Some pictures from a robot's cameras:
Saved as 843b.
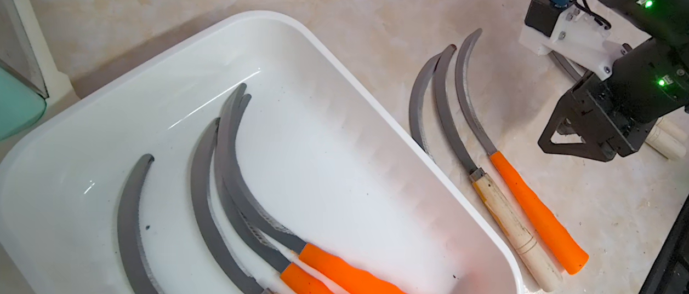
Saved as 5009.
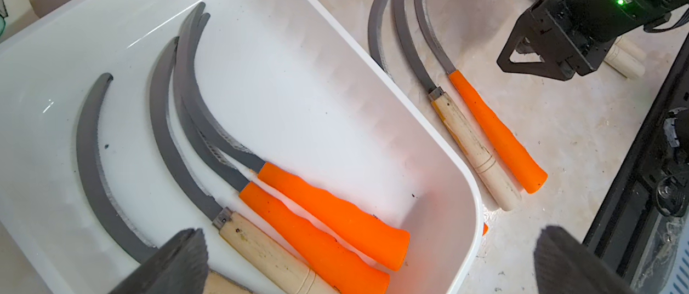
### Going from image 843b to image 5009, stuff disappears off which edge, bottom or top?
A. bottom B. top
B

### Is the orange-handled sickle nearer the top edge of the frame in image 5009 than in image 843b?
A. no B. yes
B

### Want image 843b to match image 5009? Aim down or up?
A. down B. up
A

